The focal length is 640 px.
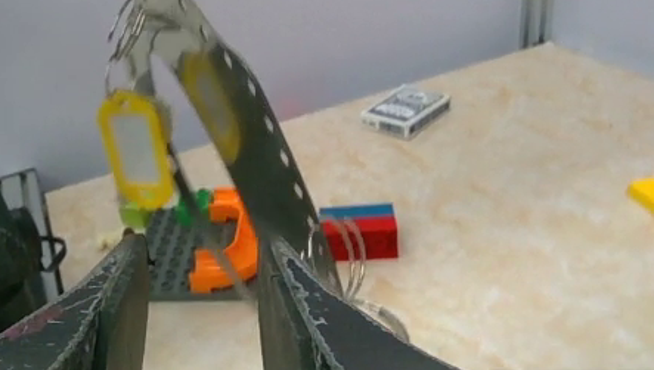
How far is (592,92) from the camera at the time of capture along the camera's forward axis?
2.605 ft

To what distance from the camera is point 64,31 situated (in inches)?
26.25

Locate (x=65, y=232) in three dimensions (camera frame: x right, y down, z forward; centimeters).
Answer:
(-26.5, 4.9, 62.0)

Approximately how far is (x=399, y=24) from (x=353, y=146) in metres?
0.236

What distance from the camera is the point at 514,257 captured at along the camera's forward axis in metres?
0.553

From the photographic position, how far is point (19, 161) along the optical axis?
71.0 centimetres

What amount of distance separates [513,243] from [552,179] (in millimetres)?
113

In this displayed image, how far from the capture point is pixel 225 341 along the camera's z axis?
1.593ft

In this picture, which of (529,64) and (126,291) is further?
(529,64)

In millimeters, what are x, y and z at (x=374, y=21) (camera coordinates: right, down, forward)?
(59, -215, 850)

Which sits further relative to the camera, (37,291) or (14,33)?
(14,33)

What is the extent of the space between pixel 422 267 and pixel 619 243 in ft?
0.519

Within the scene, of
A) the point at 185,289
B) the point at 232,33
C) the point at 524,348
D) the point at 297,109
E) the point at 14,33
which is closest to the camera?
the point at 524,348

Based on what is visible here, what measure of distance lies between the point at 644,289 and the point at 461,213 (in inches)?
6.09

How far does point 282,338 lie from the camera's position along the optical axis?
101mm

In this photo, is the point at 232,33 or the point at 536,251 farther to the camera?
the point at 232,33

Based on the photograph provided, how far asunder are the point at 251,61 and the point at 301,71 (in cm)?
7.4

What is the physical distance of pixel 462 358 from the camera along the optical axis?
18.28 inches

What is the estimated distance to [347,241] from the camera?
1.796 ft

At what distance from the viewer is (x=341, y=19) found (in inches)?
32.55

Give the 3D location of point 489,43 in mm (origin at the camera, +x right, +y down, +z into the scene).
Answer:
(228, -204, 958)

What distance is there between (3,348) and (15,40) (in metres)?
0.667

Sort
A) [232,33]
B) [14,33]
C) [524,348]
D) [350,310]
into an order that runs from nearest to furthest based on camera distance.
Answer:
[350,310] → [524,348] → [14,33] → [232,33]
